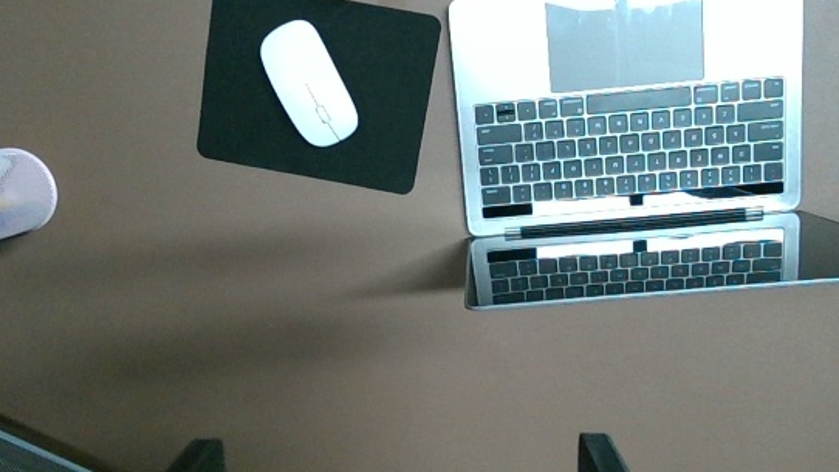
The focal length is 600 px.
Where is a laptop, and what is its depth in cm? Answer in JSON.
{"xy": [626, 109], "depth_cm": 52.8}
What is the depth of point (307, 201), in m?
0.56
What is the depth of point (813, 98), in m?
0.53
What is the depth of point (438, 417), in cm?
59.5
